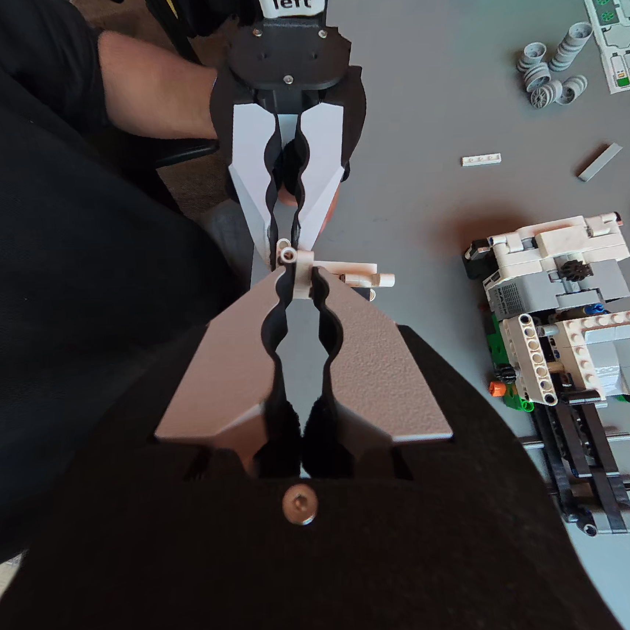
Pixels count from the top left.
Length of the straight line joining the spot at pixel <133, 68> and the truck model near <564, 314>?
448 millimetres
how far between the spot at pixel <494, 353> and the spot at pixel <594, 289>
75 millimetres
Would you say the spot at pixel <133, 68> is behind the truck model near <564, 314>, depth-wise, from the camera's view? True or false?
True
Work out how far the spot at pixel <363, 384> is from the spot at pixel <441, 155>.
289 millimetres
